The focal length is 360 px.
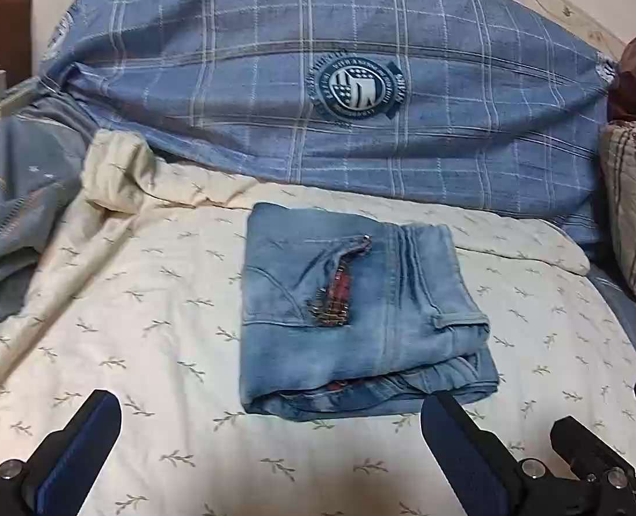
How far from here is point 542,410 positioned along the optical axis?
0.921ft

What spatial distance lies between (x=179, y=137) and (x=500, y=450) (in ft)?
1.81

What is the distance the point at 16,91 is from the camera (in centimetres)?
40.6

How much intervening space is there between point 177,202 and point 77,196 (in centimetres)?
13.8

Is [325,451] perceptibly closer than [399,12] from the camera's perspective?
Yes

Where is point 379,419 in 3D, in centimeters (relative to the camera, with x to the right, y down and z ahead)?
(5.3, 12.8, 26.3)

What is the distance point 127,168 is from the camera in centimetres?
40.8

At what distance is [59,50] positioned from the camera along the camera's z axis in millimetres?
405

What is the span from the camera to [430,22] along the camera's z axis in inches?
18.51

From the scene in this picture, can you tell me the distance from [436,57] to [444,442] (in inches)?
22.67

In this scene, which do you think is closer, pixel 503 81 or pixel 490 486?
pixel 490 486

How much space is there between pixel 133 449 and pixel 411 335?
0.23 meters

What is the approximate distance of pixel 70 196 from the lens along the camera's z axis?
357 mm

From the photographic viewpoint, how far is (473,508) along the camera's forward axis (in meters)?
0.07

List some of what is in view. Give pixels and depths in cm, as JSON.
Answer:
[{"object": "cream leaf-print quilt", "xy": [166, 356], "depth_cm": 27.4}, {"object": "blue plaid duvet", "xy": [328, 66], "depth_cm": 49.3}]

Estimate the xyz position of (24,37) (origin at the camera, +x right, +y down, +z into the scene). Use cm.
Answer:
(-76.5, -65.0, 58.3)

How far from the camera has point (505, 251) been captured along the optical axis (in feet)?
1.57

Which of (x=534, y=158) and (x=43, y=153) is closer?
(x=43, y=153)
